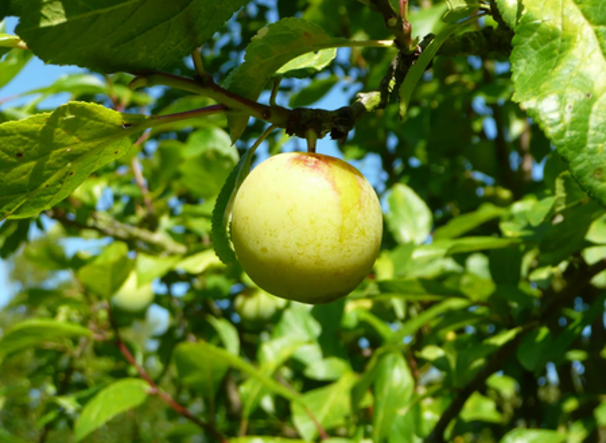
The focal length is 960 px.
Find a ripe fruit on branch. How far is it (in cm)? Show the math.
Location: (306, 226)
Edges: (249, 175), (364, 276)
Size in the image = sqrt((364 - 249)^2 + (276 - 175)^2) = 153 px
Real size ≈ 4.0 cm
Depth = focal length * real size / size in the image = 960 * 4.0 / 153 = 25.1 cm
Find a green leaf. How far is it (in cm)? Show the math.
Location: (230, 360)
Edges: (179, 345), (298, 395)
Size in the image = sqrt((298 - 179)^2 + (395 - 345)^2) = 129 px
Real size ≈ 5.1 cm
Depth = focal length * real size / size in the image = 960 * 5.1 / 129 = 38.0 cm
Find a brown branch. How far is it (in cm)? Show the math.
Location: (120, 230)
Edges: (46, 212), (186, 249)
Size in the image = sqrt((186 - 46)^2 + (249 - 212)^2) = 145 px
Real size ≈ 7.2 cm
Depth = focal length * real size / size in the image = 960 * 7.2 / 145 = 47.7 cm
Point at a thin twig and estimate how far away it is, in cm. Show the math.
Location: (140, 177)
Edges: (139, 138), (148, 214)
Size in the image = sqrt((148 - 139)^2 + (214 - 138)^2) = 77 px
Real size ≈ 4.1 cm
Depth = focal length * real size / size in the image = 960 * 4.1 / 77 = 51.1 cm
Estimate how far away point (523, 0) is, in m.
0.231
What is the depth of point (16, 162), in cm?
24.2
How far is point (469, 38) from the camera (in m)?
0.272
